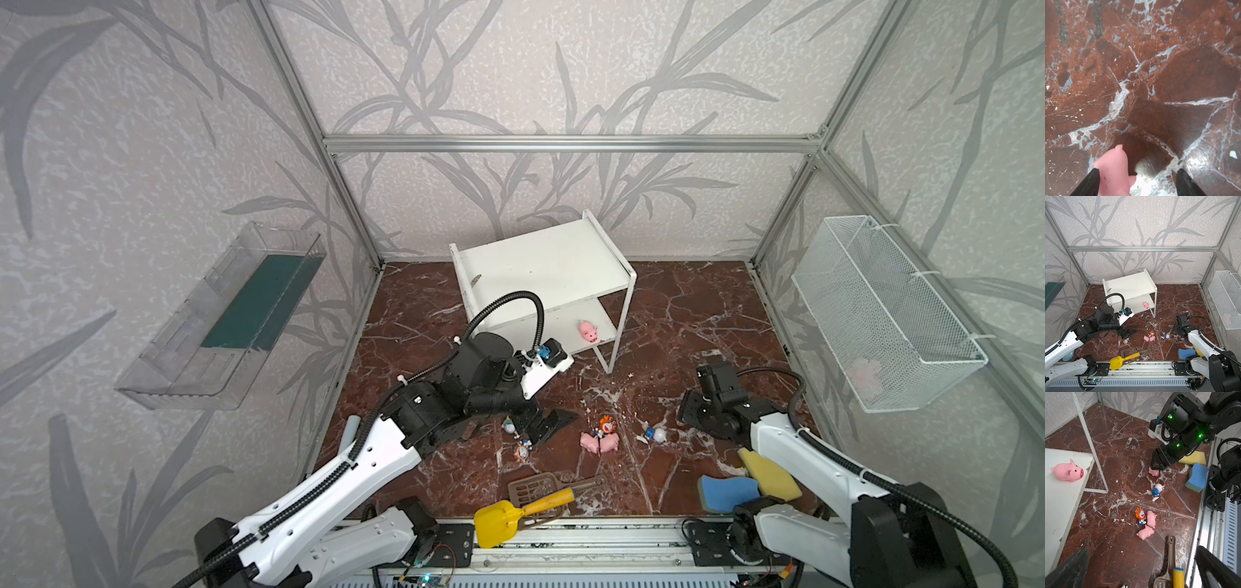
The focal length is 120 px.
horizontal and vertical fingertip correction for the pink pig at (1114, 175)	2 centimeters left, 1 centimeter down
the pink pig at (1114, 175) distance from lens	10 centimeters
